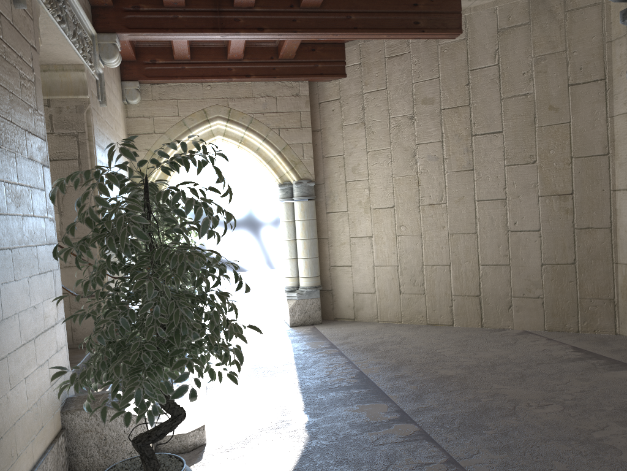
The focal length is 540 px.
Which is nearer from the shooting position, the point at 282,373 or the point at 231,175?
the point at 282,373

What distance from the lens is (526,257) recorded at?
5.51m

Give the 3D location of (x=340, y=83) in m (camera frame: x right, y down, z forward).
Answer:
(0.32, -2.12, 6.50)

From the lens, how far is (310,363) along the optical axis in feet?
15.9

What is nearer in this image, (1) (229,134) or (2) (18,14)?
(2) (18,14)

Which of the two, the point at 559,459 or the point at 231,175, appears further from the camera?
the point at 231,175

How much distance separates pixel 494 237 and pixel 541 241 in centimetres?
46

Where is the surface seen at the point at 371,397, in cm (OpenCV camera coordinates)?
(41, 96, 381)

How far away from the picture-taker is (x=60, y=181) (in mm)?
2126

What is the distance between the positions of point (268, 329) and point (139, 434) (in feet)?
14.5

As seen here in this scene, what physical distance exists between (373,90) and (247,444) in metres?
4.49

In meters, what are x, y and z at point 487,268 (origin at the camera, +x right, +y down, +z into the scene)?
(1.84, 0.08, 5.74)

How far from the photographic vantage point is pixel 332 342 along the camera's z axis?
18.4ft

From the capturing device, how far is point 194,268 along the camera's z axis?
198cm

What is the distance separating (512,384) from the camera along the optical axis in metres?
3.88

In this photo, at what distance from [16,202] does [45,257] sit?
0.42 metres

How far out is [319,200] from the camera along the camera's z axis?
682 cm

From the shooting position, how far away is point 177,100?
6221 millimetres

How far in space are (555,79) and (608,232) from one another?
5.08 ft

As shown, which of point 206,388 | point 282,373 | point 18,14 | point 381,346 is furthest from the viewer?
point 381,346

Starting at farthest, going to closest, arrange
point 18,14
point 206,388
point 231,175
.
point 231,175
point 206,388
point 18,14

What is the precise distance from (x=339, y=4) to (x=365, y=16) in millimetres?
256

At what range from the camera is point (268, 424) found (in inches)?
135
